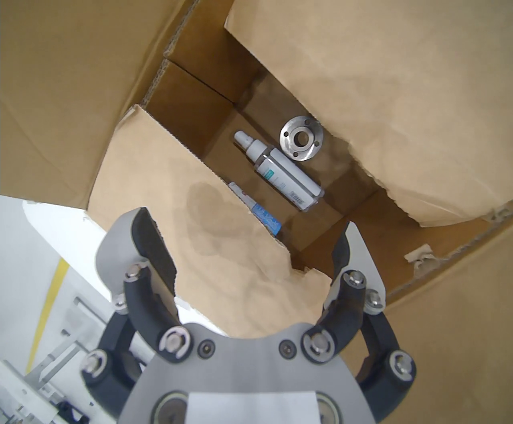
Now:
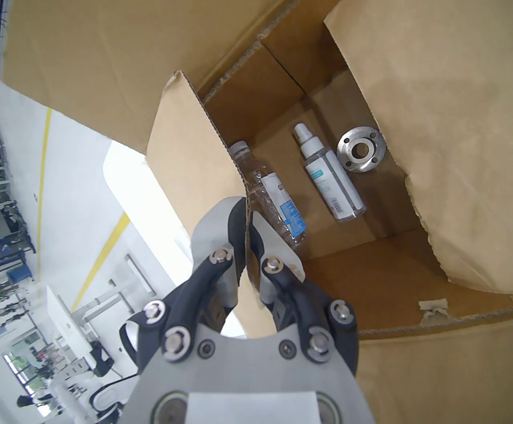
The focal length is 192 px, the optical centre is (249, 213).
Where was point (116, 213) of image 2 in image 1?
[54, 253]
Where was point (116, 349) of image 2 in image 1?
[87, 405]
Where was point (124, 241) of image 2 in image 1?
[69, 284]
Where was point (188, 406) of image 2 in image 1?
on the gripper
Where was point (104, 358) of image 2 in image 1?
[77, 417]
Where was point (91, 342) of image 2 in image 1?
[57, 404]
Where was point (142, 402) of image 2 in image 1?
on the gripper
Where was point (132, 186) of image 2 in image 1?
[59, 221]
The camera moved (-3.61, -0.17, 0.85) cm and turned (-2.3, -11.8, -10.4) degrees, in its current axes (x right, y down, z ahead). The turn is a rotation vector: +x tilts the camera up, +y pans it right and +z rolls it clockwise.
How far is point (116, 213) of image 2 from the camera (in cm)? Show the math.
In image 1: (54, 253)
Lens distortion: too large to triangulate
Depth ≈ 170.8 cm
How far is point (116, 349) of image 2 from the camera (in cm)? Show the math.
In image 1: (87, 405)
Lens distortion: too large to triangulate
Depth ≈ 283.4 cm
